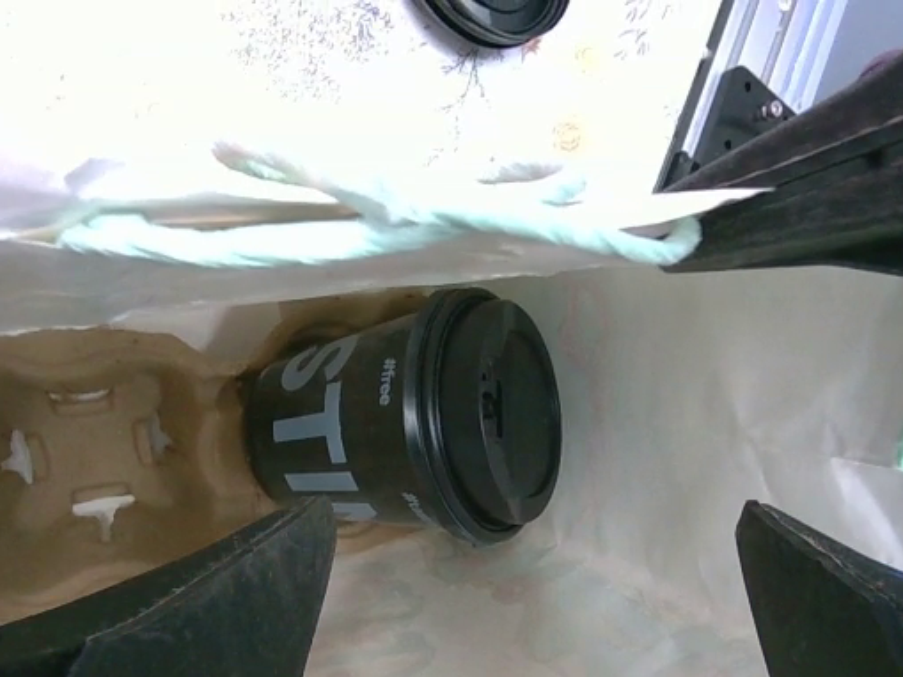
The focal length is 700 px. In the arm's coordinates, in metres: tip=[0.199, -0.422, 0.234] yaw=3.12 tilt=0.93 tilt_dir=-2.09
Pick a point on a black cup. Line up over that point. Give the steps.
Black cup: at (421, 420)
Going straight down, the gripper lands at: (412, 471)
Error right in the picture: about 0.003 m
Error up in the picture: about 0.015 m
Picture right, in the arm's axes = (cos(yaw), sin(yaw)) = (cos(3.12), sin(3.12)) = (-1.000, 0.022)
Picture up, in the arm's axes = (-sin(yaw), cos(yaw)) = (-0.022, -1.000)
Move = error right * picture right + error up * picture up = 0.003 * (-1.000, 0.022) + 0.015 * (-0.022, -1.000) = (-0.003, -0.015) m
Target = tip + move = (0.199, -0.422) + (-0.003, -0.015) = (0.196, -0.437) m
Distance to move = sqrt((-0.003)^2 + (-0.015)^2) = 0.015 m
Lined up to begin with (within 0.02 m)? 0.015 < 0.02, so yes
